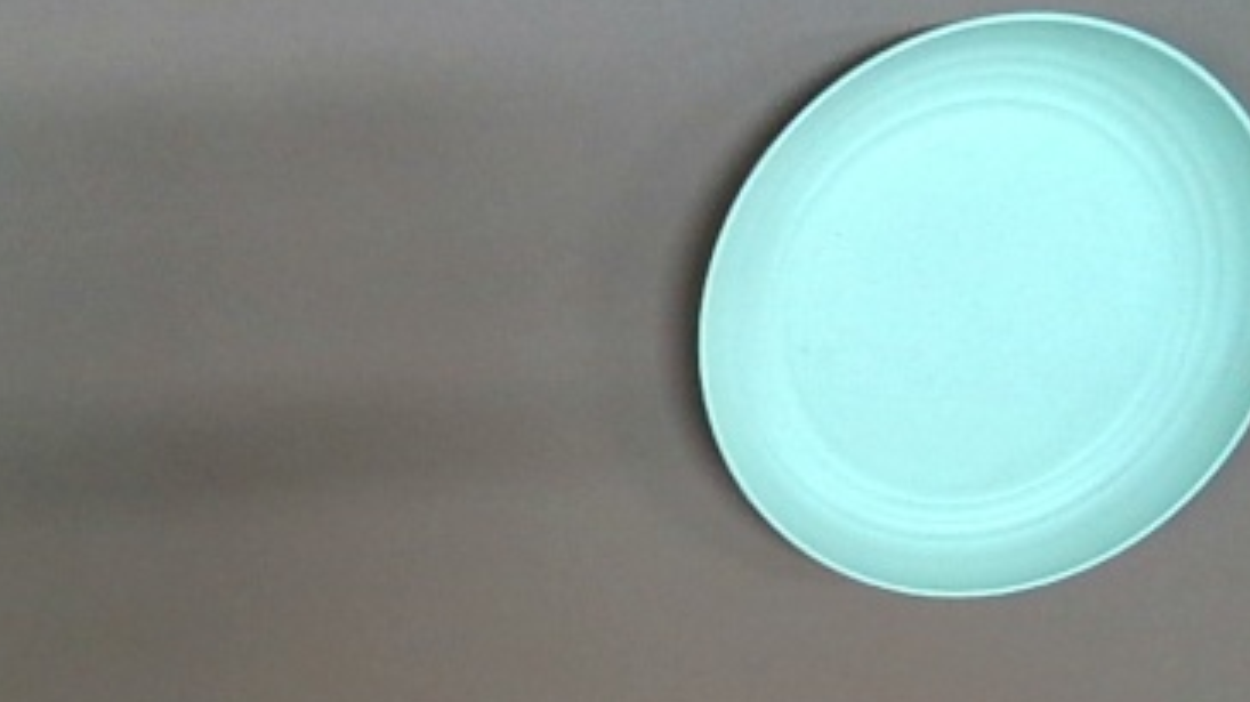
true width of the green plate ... 22.8 centimetres
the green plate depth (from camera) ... 51.1 centimetres
